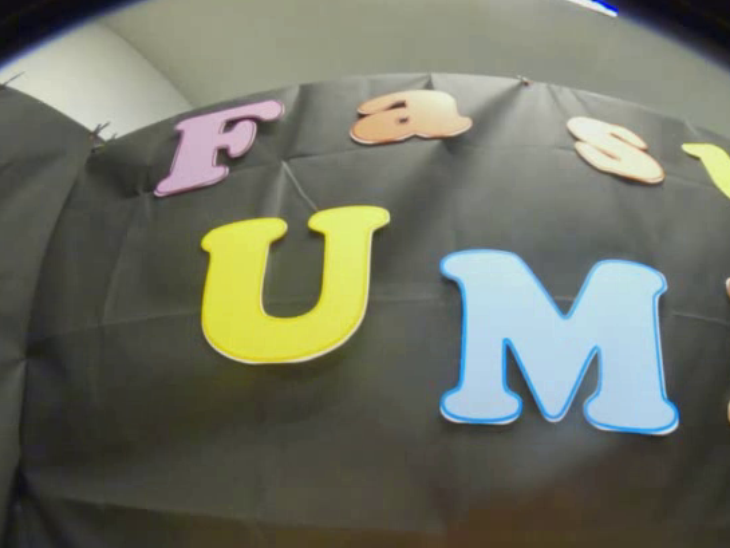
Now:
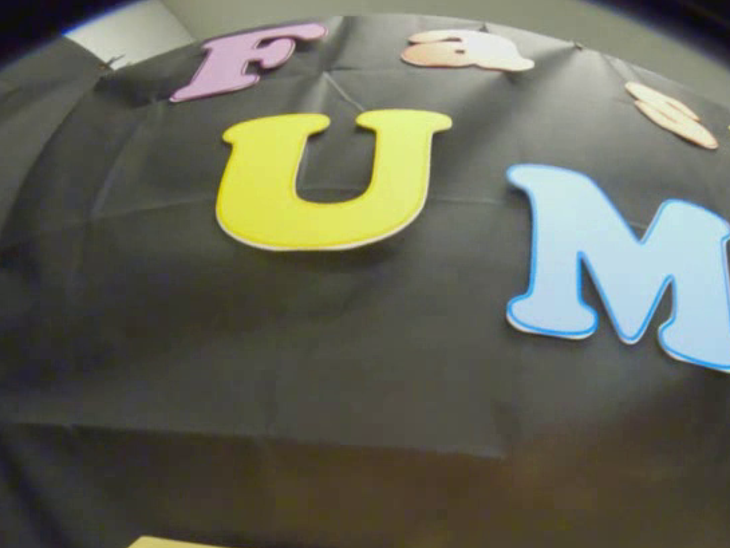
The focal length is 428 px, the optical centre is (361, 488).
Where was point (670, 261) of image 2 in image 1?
[596, 332]
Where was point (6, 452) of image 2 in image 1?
[48, 520]
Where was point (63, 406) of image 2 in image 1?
[95, 487]
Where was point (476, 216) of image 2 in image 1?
[415, 311]
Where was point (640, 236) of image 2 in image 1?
[566, 310]
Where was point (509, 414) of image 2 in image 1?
[448, 493]
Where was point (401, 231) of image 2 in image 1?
[346, 341]
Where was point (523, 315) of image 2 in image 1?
[454, 408]
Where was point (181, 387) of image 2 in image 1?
[187, 477]
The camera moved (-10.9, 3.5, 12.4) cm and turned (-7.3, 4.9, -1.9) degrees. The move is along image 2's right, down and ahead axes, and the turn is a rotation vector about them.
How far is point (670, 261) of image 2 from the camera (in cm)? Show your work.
In image 1: (596, 332)
Lens distortion: too large to triangulate
Depth by eye ≈ 41.5 cm
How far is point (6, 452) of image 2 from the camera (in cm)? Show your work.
In image 1: (48, 520)
Lens distortion: too large to triangulate
Depth by eye ≈ 55.7 cm
